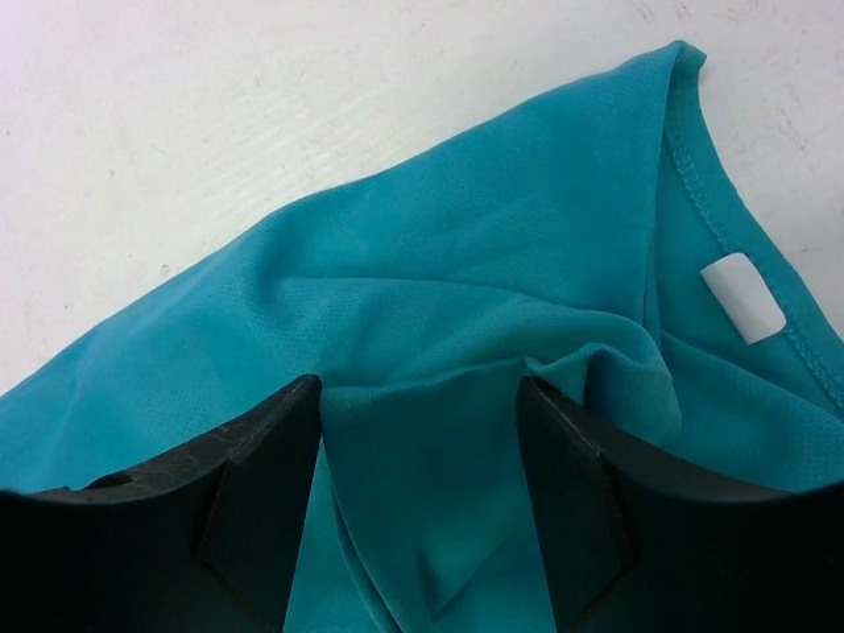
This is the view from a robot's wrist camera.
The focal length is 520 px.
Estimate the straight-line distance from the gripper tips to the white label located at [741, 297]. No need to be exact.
10cm

